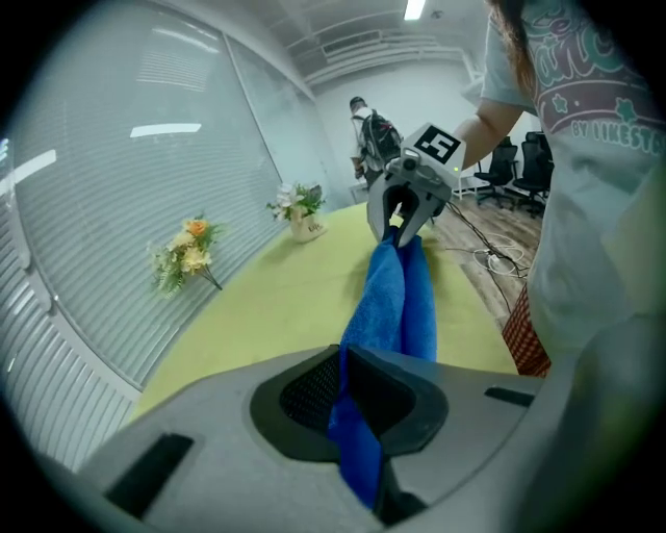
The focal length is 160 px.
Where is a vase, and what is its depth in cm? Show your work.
Position in the image: (306, 228)
Edges: (293, 232), (323, 224)
Apparent span = √((323 - 293)² + (232 - 224)²) = 31 px
Physical span ≈ 10.0 cm
Distance = focal length · physical span / apparent span = 160 · 10.0 / 31 = 51.6 cm
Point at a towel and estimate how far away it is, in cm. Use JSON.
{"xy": [393, 315], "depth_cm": 13.6}
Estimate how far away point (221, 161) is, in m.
0.469
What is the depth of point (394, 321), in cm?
13.5
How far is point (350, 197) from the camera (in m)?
2.448
